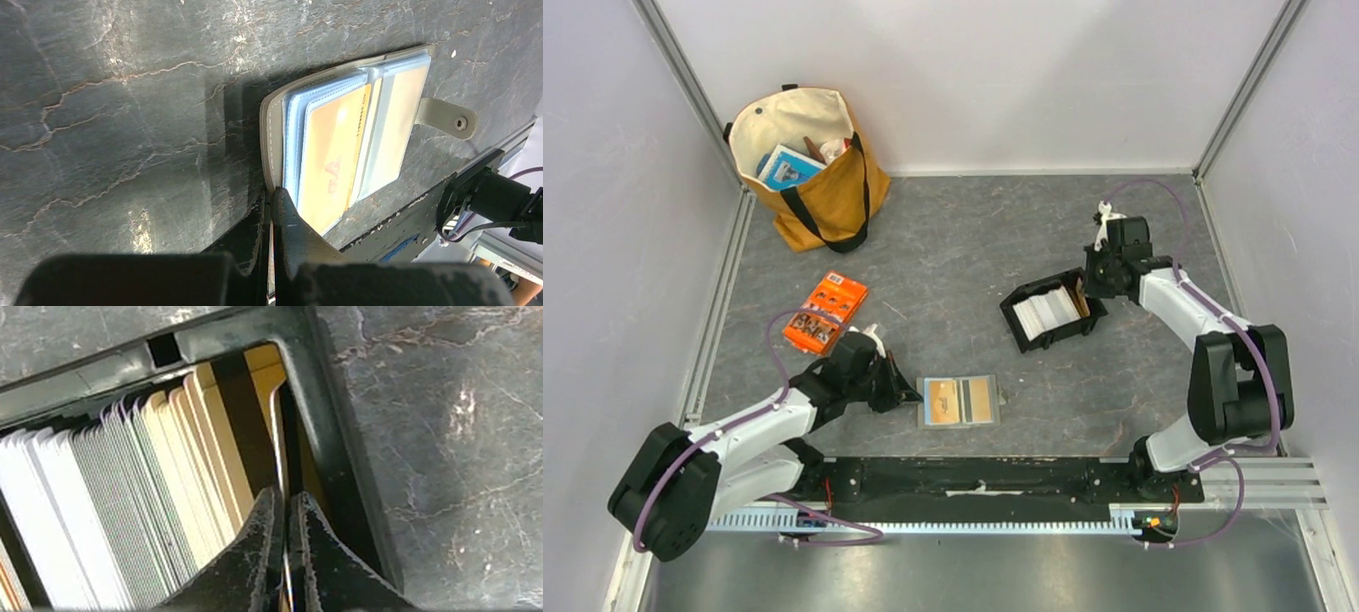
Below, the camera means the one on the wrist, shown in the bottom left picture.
> Guess how far the tray @ (331, 424) is from the lens.
14.2 cm
> Is the credit cards @ (100, 500) left or right of the robot hand?
left
> Measured only along the gripper's pointing direction, how far away from the fingertips is the credit cards @ (100, 500)?
2.2 cm
> Sideways distance, fingertips to the tray @ (331, 424)?
right: 1.1 cm
